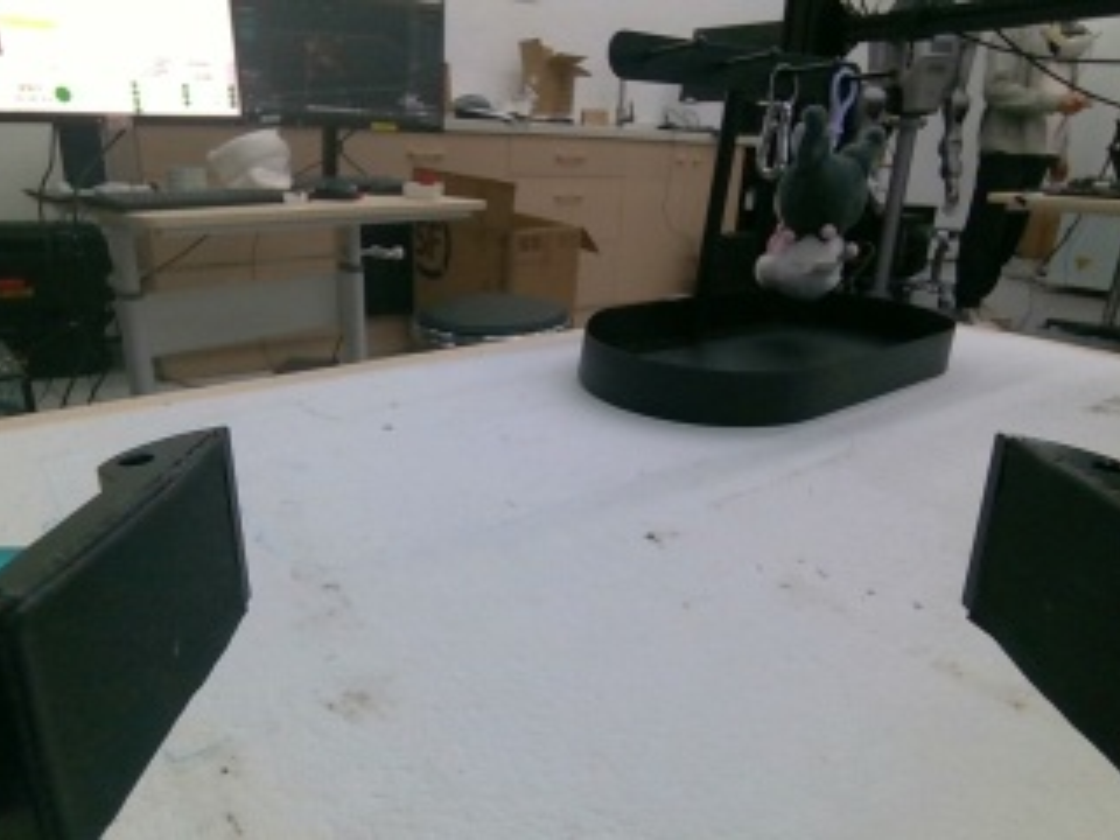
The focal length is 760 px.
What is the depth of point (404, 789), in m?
0.17
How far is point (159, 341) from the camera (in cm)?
179.7
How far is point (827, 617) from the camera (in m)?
0.23
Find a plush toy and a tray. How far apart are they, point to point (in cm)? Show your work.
Plush toy: at (824, 180), depth ≈ 52.8 cm
Tray: at (726, 337), depth ≈ 56.2 cm
Difference in the image plane ≈ 12.2 cm
Depth difference = 56.2 - 52.8 = 3.4 cm
Distance = √(difference in the image plane² + depth difference²) = √(12.2² + 3.4²) = 12.7 cm
